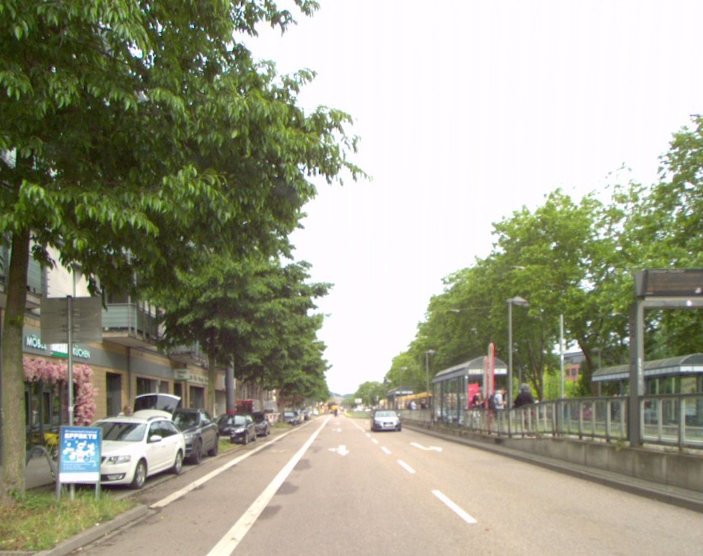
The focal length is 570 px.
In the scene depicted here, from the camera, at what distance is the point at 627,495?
29.3 feet

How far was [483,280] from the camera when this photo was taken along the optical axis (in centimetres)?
5087

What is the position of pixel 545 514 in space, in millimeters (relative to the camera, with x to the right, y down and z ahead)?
(2892, 3482, 7978)

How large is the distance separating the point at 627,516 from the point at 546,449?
6291mm

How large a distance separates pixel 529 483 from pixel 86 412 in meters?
15.6

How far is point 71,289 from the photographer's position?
64.6 ft

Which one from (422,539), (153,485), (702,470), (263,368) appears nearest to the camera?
(422,539)

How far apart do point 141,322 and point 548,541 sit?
19055 millimetres

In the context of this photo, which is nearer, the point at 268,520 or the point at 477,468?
the point at 268,520

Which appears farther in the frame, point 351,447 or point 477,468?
point 351,447

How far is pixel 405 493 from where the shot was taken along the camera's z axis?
10385mm

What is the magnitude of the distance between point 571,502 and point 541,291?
34377 millimetres

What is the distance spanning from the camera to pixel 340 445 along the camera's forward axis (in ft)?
79.7

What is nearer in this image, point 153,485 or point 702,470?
point 702,470

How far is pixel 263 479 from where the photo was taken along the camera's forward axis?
13.0m

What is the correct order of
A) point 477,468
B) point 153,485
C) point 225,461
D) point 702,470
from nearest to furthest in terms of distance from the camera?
point 702,470 → point 153,485 → point 477,468 → point 225,461

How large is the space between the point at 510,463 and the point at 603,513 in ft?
22.9

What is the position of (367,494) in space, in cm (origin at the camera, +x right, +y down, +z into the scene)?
(30, 412, 1032)

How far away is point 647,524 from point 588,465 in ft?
15.1

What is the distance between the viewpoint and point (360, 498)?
32.9 ft

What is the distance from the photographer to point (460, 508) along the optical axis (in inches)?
340

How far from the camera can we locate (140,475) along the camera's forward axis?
10958 mm

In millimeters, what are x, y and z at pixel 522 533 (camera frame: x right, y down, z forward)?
(2196, 3235, 6793)
